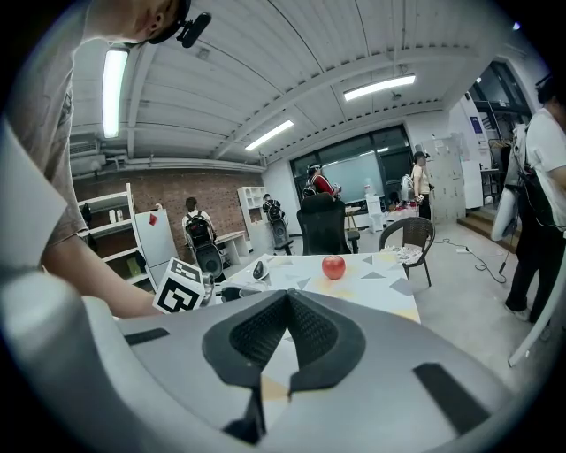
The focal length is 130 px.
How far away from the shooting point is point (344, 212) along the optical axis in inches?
48.48

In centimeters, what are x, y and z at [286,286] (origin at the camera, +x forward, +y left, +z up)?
(45.0, 0.0, -21.7)

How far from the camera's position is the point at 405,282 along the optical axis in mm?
280

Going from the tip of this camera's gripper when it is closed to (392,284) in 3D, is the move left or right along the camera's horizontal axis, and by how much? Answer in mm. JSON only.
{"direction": "right", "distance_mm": 300}

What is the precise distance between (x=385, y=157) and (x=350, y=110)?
1.521 m

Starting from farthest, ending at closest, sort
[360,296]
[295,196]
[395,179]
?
[295,196] > [395,179] > [360,296]

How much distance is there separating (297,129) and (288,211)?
7.957ft

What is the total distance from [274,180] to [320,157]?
167.7 cm

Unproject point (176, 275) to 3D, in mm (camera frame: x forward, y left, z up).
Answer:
(150, 155, -71)

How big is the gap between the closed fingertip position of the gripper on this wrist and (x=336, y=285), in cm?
34.9

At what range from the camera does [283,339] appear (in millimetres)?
238

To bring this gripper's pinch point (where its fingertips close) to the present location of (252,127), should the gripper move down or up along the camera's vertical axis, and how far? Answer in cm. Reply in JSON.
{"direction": "up", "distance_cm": 191.7}

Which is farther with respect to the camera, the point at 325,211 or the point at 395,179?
the point at 395,179

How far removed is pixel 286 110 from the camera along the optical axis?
2153 millimetres

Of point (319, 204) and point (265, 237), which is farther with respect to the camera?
point (265, 237)

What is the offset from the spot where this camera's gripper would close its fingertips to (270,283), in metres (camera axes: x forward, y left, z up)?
(0.386, 0.058, -0.174)

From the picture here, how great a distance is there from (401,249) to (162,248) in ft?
10.506

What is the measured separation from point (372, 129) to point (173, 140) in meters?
4.727

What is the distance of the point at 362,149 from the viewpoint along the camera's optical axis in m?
3.158

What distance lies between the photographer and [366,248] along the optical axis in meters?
2.193

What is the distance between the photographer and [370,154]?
305.7 cm

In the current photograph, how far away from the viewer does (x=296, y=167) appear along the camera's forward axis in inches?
167.12

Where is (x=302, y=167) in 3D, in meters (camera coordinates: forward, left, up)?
(4.163, -0.495, 1.874)

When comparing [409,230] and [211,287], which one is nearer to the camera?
[211,287]

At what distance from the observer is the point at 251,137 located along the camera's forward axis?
111.81 inches

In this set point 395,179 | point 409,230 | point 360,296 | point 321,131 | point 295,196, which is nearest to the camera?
point 360,296

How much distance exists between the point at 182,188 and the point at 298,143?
3.320 metres
